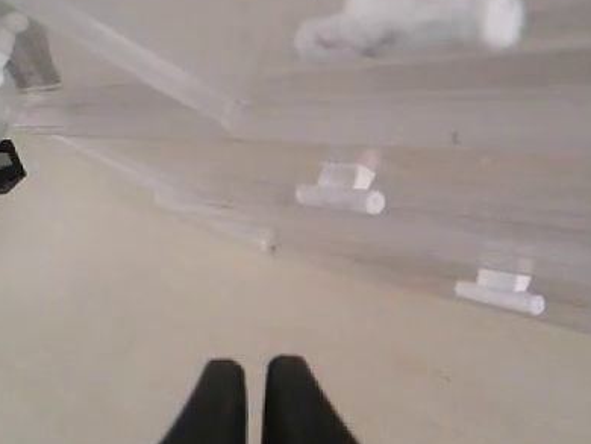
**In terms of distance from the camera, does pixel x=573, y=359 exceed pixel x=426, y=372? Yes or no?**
No

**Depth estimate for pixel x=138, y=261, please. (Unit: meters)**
0.505

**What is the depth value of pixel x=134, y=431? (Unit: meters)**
0.425

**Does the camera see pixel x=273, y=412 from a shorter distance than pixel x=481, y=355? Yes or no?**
Yes

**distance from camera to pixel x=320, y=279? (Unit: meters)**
0.357

